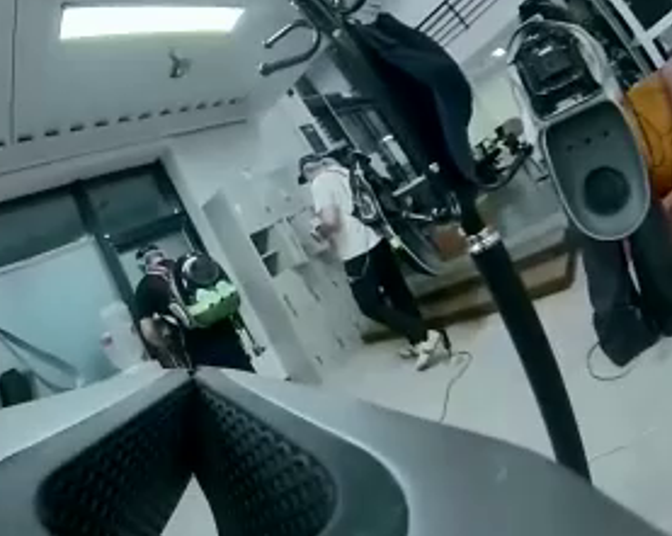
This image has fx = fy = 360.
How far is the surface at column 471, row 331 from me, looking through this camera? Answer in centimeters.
275.3 cm.
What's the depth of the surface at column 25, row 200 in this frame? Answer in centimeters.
233.9 cm.
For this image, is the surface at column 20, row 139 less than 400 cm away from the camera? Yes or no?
Yes.
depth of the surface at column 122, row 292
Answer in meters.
2.760 m.
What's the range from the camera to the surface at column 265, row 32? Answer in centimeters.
277.1 cm.
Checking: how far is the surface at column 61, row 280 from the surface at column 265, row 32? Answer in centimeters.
282.7 cm.
